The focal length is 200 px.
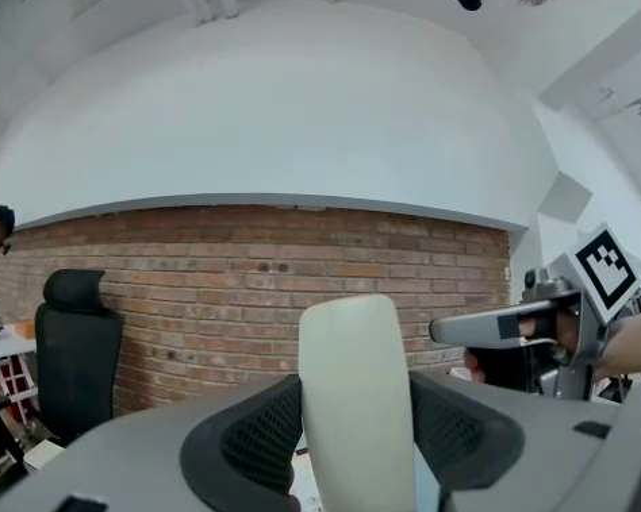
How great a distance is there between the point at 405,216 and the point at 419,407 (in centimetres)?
82.9

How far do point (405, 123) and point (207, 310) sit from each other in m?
1.060

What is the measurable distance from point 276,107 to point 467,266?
1.039 metres

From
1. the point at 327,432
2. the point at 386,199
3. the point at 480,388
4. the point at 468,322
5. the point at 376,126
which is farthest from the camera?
the point at 376,126

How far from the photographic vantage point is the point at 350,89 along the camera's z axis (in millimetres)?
743

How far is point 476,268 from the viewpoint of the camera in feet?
2.530

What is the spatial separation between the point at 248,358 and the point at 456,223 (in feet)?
3.407

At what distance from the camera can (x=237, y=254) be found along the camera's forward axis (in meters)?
0.761

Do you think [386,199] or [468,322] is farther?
[386,199]

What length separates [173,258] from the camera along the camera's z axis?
75.5 cm

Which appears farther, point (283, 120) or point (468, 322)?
point (283, 120)

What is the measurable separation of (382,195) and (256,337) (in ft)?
2.203

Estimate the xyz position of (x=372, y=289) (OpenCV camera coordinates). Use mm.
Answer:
(196, 128, 748)

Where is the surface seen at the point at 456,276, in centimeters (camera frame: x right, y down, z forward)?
(58.5, 8.0, 76.2)

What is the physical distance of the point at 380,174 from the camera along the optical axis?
673 millimetres

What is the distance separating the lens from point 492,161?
70.5cm

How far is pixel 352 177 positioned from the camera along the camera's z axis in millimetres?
669

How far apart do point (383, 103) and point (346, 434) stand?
1.010m

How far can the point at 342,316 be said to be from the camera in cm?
8.8

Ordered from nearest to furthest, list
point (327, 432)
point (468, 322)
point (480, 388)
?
point (480, 388)
point (327, 432)
point (468, 322)

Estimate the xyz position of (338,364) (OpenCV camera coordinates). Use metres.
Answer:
(0.007, 0.046, 0.079)

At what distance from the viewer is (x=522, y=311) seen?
0.106 meters

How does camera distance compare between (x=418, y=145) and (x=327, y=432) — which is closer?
(x=327, y=432)
